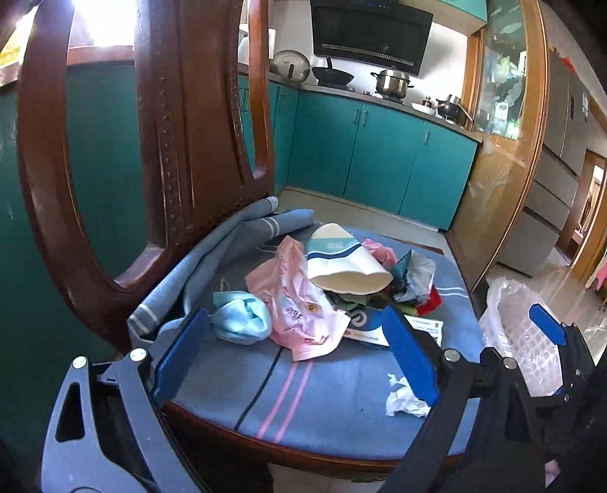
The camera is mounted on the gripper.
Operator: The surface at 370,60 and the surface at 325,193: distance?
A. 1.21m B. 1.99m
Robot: A
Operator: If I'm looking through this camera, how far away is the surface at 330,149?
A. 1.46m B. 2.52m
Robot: A
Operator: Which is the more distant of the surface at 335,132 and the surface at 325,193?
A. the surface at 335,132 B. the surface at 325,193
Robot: B
